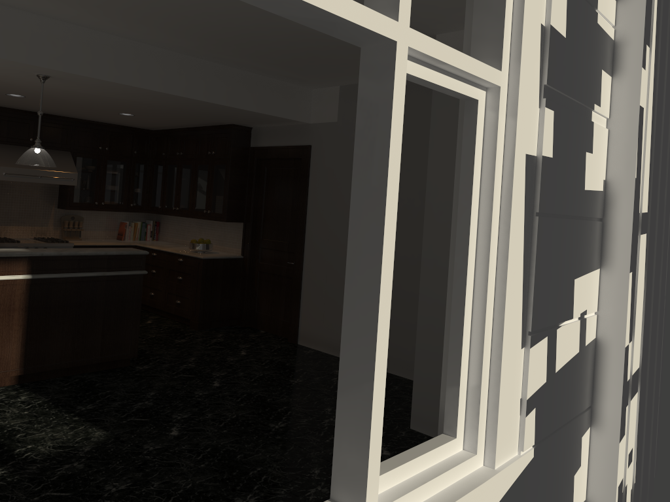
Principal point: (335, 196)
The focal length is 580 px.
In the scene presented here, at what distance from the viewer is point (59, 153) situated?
7689 mm

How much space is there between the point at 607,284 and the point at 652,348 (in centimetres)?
86

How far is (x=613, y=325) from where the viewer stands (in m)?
3.25

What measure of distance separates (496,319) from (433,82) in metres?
1.04

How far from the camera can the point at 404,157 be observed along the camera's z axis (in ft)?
19.2

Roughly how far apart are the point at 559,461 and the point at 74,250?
416cm

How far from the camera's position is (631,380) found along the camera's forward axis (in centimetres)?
336

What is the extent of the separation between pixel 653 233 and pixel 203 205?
5.55m

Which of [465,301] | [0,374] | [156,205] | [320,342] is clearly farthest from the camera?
[156,205]

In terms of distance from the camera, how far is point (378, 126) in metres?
1.91

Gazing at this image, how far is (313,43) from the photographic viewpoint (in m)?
4.88

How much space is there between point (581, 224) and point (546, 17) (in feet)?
3.61

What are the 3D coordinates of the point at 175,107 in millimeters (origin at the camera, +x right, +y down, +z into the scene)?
(-1744, -970, 6296)

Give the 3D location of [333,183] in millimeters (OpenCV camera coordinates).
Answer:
(-18, -148, 6498)

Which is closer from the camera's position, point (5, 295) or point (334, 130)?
point (5, 295)

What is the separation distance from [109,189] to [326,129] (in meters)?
3.60

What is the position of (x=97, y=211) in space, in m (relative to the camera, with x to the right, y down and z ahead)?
(-3.48, 0.22, 8.44)

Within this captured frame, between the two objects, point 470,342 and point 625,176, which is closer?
point 470,342

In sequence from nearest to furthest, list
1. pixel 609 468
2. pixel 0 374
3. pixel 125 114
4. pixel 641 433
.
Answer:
pixel 609 468, pixel 641 433, pixel 0 374, pixel 125 114

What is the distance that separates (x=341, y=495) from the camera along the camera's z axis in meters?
1.92

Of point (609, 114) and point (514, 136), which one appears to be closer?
point (514, 136)

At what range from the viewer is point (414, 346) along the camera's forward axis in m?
5.62

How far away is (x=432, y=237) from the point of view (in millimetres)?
4330
